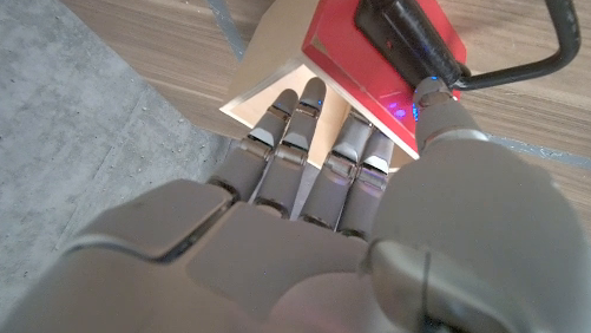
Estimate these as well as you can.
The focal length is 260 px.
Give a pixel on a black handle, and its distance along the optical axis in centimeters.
<419, 38>, 12.4 cm
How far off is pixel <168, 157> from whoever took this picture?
55.7 cm, roughly.
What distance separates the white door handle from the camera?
There isn't a white door handle in this view.
